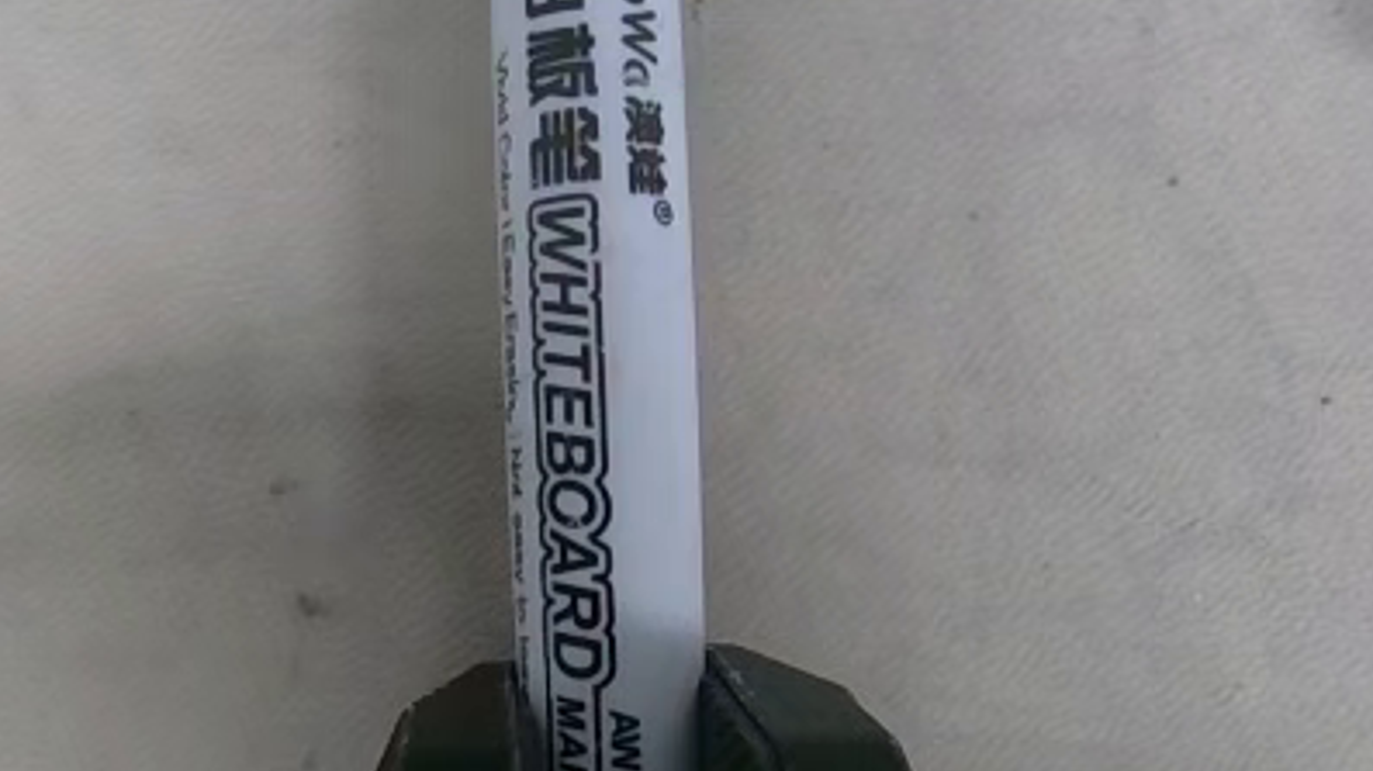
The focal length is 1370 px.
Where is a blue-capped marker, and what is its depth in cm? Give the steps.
Location: (603, 371)
Edges: (511, 523), (701, 514)
Apparent span = sqrt((701 - 511)^2 + (523 - 514)^2) = 190 px
True span: about 1.3 cm
Distance from the camera = focal length * true span / apparent span = 1370 * 1.3 / 190 = 9.4 cm
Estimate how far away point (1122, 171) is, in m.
0.10
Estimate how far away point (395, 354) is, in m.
0.10
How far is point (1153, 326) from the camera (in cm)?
10.4
